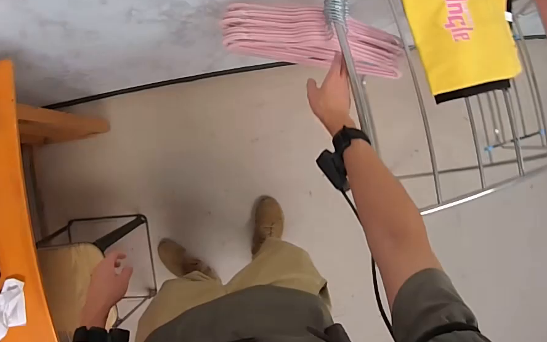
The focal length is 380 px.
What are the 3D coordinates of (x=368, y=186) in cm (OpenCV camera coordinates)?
(12.2, 2.1, 48.0)

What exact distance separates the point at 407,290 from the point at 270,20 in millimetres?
608

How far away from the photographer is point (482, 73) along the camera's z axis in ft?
2.125

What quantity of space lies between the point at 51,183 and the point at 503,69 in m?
1.479

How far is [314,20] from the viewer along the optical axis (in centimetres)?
69.5

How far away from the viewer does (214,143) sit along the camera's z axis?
4.570 feet

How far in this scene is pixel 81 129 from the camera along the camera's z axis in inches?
49.02

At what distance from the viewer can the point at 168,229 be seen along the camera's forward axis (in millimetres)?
1406

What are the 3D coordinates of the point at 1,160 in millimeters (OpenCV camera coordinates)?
(-559, -11, 640)

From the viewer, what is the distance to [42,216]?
1.189 metres

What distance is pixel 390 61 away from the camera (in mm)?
803

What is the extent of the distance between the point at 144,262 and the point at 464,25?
1255 millimetres

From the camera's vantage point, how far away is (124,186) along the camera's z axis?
1.358 m

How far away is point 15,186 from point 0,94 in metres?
0.205

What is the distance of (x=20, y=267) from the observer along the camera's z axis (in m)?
0.646

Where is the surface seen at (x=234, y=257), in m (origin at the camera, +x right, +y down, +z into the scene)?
(-0.144, 0.339, 1.449)
